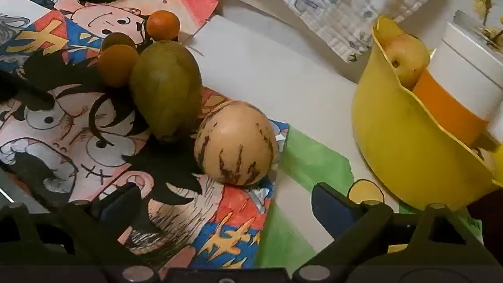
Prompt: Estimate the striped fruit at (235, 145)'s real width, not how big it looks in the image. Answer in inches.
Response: The striped fruit at (235, 145) is roughly 2.0 in across.

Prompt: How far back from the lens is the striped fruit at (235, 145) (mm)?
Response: Relative to the camera, the striped fruit at (235, 145) sits at a depth of 175 mm.

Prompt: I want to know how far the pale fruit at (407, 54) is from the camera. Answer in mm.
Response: The depth of the pale fruit at (407, 54) is 243 mm.

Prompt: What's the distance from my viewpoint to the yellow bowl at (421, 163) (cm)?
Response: The distance from the camera to the yellow bowl at (421, 163) is 19.3 cm.

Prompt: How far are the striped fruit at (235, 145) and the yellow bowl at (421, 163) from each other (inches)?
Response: Straight-line distance, the striped fruit at (235, 145) to the yellow bowl at (421, 163): 5.7 in.

